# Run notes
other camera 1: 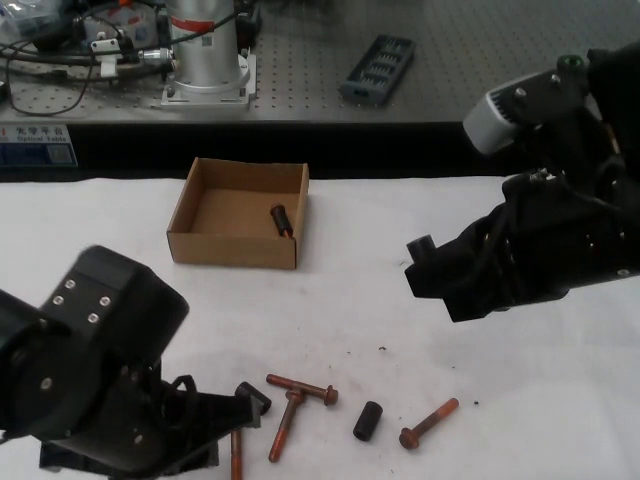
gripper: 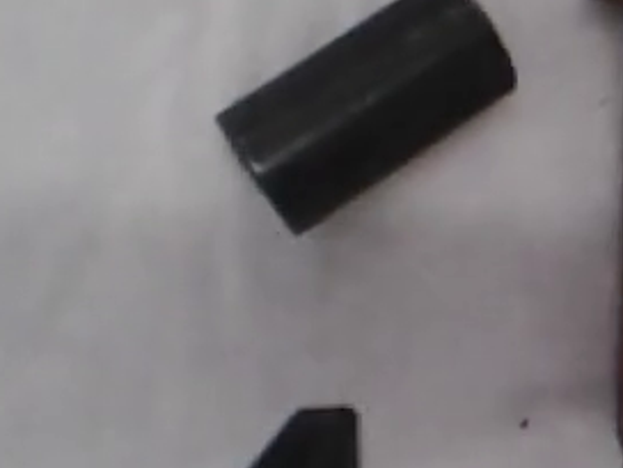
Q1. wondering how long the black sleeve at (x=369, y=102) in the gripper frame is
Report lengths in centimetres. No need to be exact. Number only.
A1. 4

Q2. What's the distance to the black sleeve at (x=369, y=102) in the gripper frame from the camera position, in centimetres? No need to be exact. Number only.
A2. 14

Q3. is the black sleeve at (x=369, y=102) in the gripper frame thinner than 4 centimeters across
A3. yes

